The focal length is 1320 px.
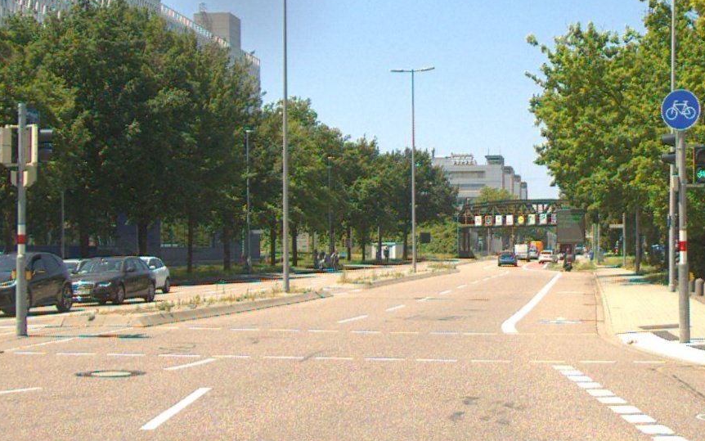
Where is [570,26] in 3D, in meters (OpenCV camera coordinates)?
(8.72, -7.42, 52.43)

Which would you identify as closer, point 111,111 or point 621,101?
point 621,101

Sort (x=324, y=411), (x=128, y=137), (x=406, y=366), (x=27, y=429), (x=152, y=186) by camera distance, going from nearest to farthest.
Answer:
(x=27, y=429)
(x=324, y=411)
(x=406, y=366)
(x=128, y=137)
(x=152, y=186)

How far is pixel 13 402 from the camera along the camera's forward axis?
12988 millimetres

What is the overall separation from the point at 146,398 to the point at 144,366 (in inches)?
129

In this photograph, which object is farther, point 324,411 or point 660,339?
point 660,339

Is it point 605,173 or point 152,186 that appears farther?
point 152,186

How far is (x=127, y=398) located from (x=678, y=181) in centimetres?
3279

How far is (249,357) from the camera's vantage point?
17857 millimetres

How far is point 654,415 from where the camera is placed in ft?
38.0

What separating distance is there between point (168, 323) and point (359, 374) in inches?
409

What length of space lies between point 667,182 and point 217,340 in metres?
25.7

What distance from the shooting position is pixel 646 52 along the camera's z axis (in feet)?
173

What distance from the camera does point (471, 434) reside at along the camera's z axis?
1052 cm

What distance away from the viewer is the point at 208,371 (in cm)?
1600

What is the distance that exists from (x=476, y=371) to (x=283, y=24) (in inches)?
1001

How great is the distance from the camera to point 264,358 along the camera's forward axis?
17.7 meters

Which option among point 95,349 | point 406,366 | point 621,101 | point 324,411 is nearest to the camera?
point 324,411

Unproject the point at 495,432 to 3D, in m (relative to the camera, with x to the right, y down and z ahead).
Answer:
(1.16, 1.64, 10.66)

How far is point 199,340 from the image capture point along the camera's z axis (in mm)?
21068

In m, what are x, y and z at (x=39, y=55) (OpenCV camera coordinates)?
(-16.88, -8.56, 73.70)

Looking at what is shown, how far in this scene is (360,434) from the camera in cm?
1049

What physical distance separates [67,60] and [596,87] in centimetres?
3337
